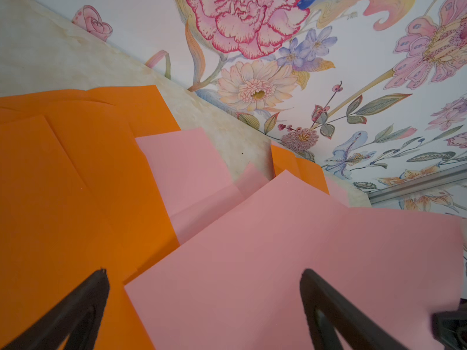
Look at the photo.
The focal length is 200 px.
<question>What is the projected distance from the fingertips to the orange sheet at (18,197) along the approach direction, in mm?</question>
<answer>74 millimeters</answer>
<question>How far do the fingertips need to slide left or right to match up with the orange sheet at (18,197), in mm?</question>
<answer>Left 155 millimeters</answer>
